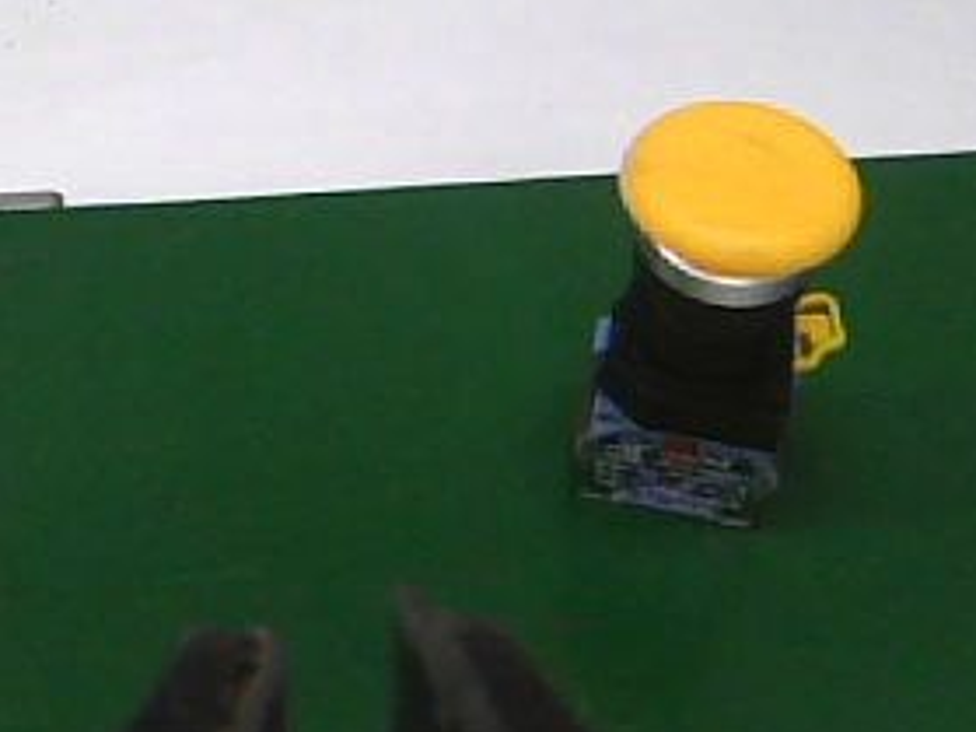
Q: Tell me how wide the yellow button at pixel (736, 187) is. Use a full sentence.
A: The width of the yellow button at pixel (736, 187) is 0.038 m.
